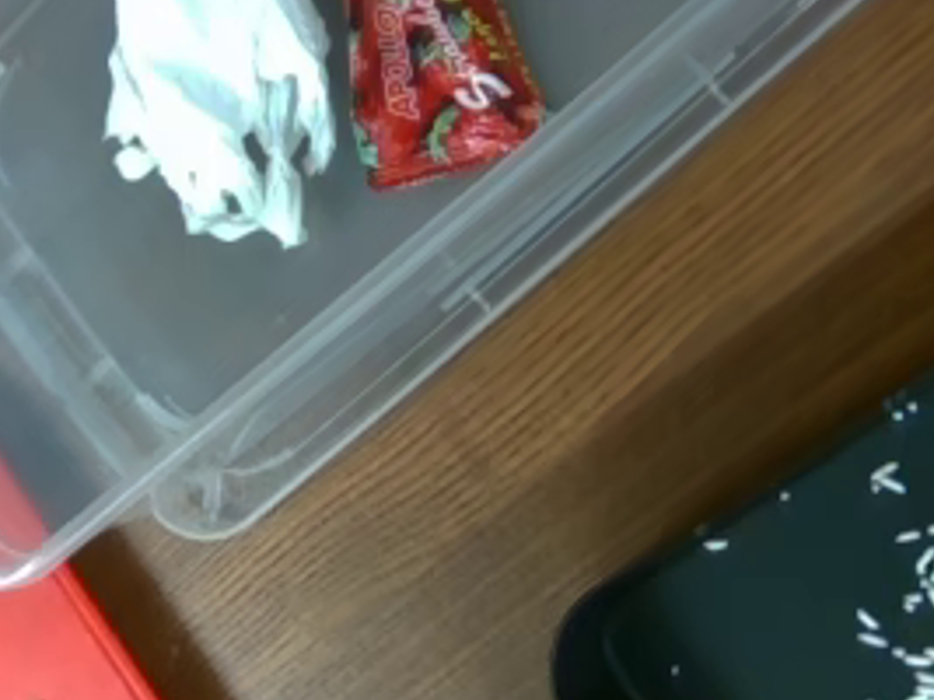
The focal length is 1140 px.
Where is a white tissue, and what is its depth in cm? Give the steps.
Pixel: (218, 47)
Endpoints: (118, 45), (324, 58)
Size in the image = √((324 − 118)² + (58 − 45)²) = 206 px
Real size ≈ 5.9 cm
Depth = focal length × real size / size in the image = 1140 × 5.9 / 206 = 32.7 cm
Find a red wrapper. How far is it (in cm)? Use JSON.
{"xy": [442, 85], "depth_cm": 30.5}
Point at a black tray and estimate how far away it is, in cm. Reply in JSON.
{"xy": [715, 670], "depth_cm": 30.6}
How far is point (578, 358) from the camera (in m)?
0.318
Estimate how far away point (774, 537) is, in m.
0.301
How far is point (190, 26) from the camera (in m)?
0.315
